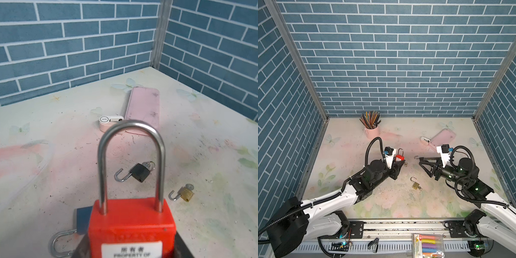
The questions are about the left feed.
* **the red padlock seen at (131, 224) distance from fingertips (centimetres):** 2.6
